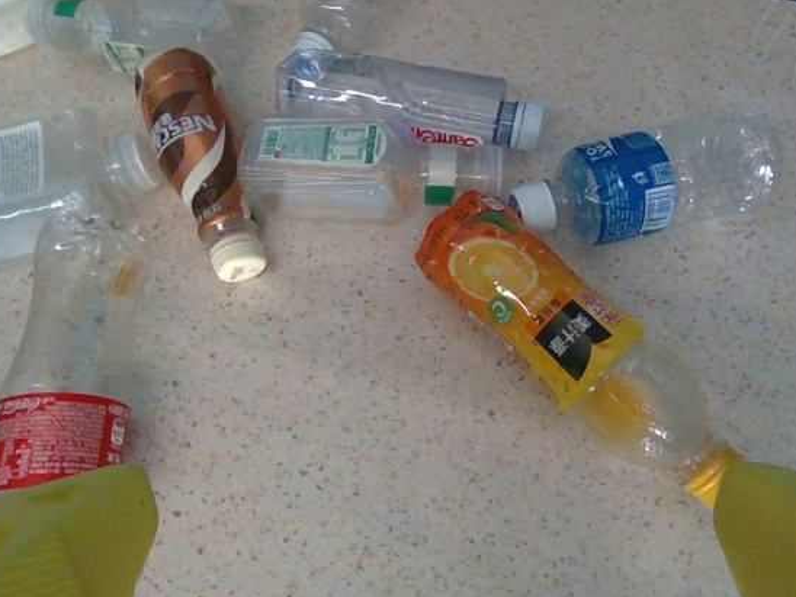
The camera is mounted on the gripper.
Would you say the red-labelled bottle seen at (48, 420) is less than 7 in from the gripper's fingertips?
Nope

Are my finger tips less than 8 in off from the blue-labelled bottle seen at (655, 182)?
Nope

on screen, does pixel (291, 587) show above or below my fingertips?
Below

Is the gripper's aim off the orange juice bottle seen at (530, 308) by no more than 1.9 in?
Nope

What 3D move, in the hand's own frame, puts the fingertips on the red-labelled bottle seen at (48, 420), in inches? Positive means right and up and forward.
[-7.2, -4.2, 5.7]

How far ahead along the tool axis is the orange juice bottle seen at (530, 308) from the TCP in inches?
7.5

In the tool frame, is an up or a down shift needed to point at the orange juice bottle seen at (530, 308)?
down

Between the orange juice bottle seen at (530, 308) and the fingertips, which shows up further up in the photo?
The orange juice bottle seen at (530, 308)

